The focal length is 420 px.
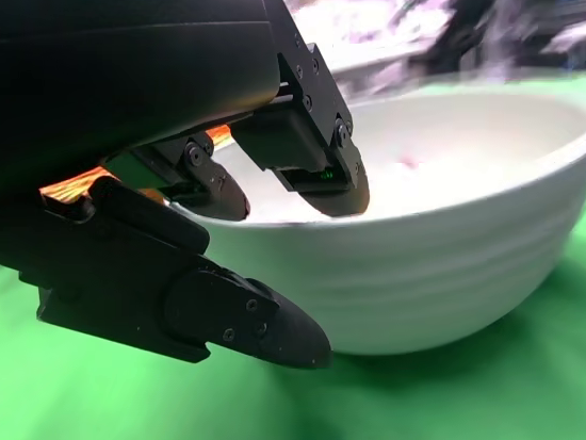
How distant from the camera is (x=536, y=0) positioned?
2.93m

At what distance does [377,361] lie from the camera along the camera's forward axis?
0.20m

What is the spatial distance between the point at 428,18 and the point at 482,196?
3040 millimetres

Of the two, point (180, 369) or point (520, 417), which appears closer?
point (520, 417)

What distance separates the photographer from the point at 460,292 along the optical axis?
0.14 metres

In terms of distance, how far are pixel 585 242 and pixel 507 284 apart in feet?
0.48

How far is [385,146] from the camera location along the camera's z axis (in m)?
0.32

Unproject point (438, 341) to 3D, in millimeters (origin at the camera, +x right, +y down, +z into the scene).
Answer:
(58, 48, 168)

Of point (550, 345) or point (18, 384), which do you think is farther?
point (18, 384)

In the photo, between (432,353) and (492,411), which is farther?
(432,353)

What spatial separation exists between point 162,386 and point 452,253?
15.9 cm

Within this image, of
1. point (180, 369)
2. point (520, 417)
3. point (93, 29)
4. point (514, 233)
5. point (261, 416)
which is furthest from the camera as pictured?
point (180, 369)

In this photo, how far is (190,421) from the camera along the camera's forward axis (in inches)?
7.38

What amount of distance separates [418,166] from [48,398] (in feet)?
0.88

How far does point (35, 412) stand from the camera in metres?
0.21

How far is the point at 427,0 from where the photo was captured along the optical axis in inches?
97.28

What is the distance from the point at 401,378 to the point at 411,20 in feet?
9.98

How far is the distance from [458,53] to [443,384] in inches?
85.33

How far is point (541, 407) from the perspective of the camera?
161 millimetres

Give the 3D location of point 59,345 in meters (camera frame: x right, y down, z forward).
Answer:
(-0.146, 0.078, 0.258)

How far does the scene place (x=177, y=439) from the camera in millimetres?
180

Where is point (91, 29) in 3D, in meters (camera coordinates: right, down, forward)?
(-0.032, -0.030, 0.065)

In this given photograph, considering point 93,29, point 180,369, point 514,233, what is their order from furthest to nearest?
point 180,369 → point 514,233 → point 93,29
